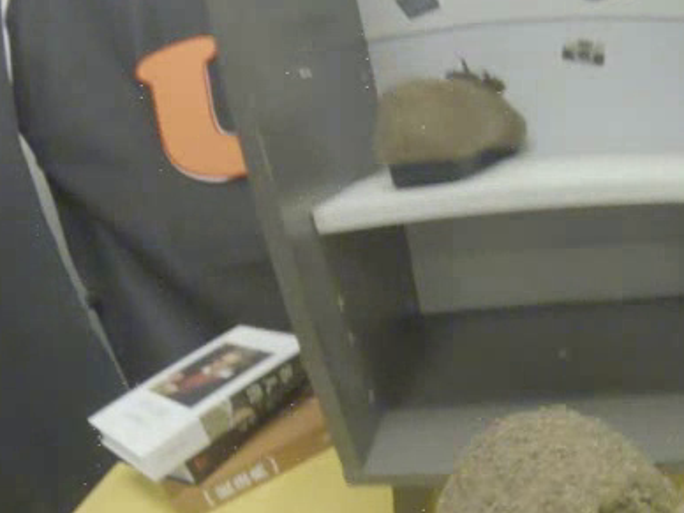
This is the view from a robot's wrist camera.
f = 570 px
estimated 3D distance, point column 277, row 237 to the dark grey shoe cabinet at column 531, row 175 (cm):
17.4
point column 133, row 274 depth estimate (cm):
95.6
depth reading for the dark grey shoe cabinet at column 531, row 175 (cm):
37.3
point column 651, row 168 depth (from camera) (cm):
35.1
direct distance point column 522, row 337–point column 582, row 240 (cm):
14.9
